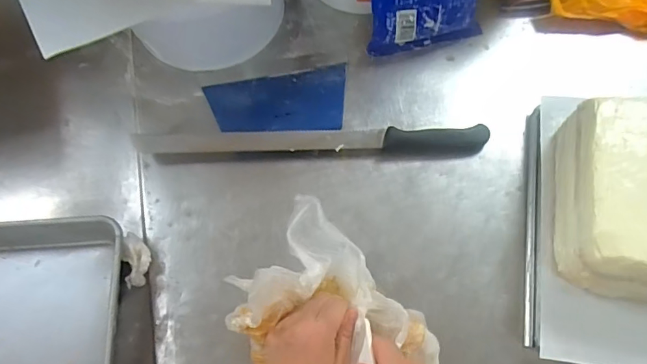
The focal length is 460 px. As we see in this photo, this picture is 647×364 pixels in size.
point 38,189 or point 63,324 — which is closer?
point 63,324

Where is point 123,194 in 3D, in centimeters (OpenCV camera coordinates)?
(-23.7, 1.5, 54.4)

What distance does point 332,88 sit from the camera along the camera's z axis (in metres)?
0.56

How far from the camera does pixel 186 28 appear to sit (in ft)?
1.83

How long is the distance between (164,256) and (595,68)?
56.5 cm

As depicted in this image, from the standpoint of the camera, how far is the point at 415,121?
21.67 inches

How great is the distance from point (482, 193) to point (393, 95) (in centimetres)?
15.7

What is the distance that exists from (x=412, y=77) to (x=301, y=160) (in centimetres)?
17.7

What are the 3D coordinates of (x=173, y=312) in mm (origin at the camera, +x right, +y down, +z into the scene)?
(-159, 138, 485)

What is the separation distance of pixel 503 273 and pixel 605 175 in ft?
0.47

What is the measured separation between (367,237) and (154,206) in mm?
244

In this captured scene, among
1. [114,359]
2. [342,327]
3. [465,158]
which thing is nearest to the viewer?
[342,327]

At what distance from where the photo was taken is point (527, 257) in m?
0.49

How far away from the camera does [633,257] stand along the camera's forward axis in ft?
1.29

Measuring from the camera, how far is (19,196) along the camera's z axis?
53.2 centimetres

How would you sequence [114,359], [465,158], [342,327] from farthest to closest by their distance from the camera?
1. [465,158]
2. [114,359]
3. [342,327]

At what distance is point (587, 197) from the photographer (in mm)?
424

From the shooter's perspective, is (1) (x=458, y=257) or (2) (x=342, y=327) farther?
(1) (x=458, y=257)

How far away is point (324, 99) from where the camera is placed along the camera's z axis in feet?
1.83

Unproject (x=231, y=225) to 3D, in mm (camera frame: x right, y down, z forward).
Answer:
(-103, 49, 513)

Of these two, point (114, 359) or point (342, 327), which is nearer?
point (342, 327)

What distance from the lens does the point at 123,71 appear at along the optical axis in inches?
22.63

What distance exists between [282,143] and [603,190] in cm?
32.7
